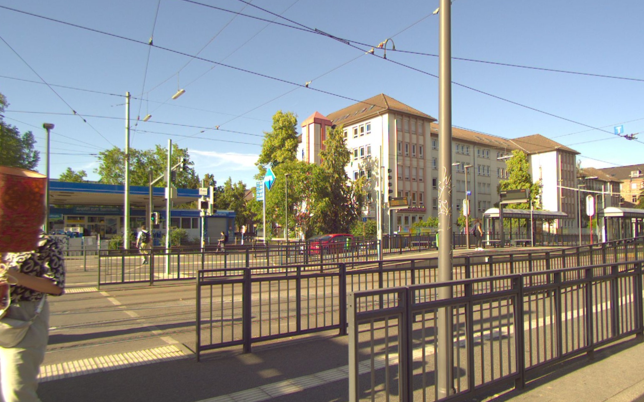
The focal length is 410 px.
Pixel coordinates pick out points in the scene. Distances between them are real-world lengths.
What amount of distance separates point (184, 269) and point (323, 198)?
108 feet

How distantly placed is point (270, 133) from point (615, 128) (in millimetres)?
52080

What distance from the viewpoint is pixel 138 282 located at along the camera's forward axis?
10.8m

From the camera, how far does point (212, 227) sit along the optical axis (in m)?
54.7

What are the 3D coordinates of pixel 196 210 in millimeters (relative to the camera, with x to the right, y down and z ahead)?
(-16350, 1234, 53440)

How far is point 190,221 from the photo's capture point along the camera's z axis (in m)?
53.0

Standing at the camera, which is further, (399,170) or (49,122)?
(399,170)

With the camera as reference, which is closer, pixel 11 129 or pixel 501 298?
pixel 501 298

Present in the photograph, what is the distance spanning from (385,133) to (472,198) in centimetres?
2892

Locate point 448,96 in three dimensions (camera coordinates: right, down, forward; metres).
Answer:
(1.01, -0.81, 3.34)

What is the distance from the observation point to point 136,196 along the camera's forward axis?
139 ft

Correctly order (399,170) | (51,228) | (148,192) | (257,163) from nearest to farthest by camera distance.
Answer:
(51,228)
(148,192)
(399,170)
(257,163)

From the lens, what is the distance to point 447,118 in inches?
128

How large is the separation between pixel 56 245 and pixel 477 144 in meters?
82.0

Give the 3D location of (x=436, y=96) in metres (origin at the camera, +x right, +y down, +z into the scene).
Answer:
(0.91, -0.80, 3.32)

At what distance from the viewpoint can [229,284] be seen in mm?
10552

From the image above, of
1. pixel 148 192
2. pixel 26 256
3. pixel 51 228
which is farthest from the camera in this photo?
pixel 148 192

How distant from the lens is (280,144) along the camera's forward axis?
6327 cm

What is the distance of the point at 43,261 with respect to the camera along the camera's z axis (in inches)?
93.0

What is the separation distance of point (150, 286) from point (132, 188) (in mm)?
26449

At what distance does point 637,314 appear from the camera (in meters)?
5.26

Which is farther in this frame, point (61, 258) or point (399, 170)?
point (399, 170)

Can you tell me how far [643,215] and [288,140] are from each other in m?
43.8
